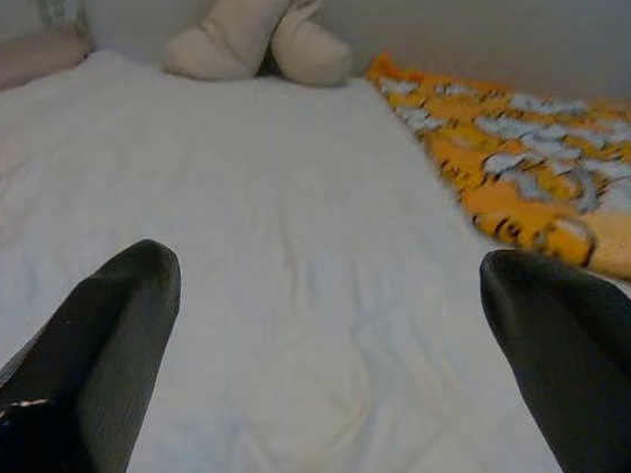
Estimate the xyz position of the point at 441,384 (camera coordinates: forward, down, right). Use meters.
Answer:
(0.324, 0.102, 0.086)

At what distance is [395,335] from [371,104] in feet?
2.436

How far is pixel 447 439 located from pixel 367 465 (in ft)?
0.177

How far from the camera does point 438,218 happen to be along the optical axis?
0.555 meters

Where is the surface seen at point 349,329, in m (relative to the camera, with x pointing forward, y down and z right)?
(0.364, 0.072, 0.026)

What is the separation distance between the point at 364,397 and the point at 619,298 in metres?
0.255

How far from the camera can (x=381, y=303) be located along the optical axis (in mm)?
398

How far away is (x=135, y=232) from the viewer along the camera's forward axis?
1.502 feet

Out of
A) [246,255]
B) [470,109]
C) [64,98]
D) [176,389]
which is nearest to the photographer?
[176,389]

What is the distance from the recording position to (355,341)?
13.92 inches

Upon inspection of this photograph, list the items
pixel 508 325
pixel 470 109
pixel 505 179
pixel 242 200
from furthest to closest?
pixel 470 109 > pixel 505 179 > pixel 242 200 > pixel 508 325

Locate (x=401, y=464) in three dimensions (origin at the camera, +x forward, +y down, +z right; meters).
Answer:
(0.274, 0.132, 0.050)

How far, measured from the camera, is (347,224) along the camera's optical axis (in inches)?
20.52

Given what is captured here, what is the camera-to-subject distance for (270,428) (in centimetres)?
28.5

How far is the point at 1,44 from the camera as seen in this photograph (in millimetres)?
906

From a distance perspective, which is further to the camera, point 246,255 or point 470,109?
point 470,109

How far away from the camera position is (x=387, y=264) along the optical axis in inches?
17.94

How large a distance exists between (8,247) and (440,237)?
0.431 m

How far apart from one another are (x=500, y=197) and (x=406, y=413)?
383 millimetres

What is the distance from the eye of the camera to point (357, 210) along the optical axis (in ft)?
1.815

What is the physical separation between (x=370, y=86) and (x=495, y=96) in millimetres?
323

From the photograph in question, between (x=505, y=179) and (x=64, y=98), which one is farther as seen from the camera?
(x=64, y=98)

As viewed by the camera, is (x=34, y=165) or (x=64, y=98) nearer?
(x=34, y=165)
